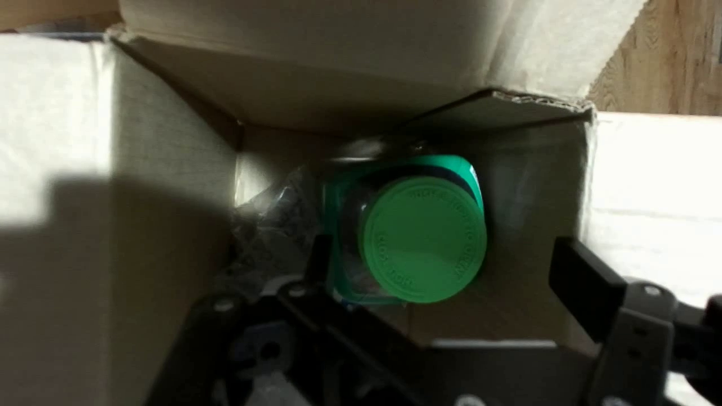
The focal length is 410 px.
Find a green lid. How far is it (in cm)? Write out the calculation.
Pixel: (422, 240)
Endpoints: (385, 289), (461, 188)
Apparent size = sqrt((461 - 385)^2 + (289 - 188)^2) = 126 px
Physical size ≈ 5.7 cm
Distance = focal length * physical size / apparent size = 410 * 5.7 / 126 = 18.5 cm
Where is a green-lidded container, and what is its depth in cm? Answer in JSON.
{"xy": [404, 224], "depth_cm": 18.3}
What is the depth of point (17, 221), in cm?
13.6
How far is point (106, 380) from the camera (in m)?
0.144
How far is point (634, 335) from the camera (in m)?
0.090
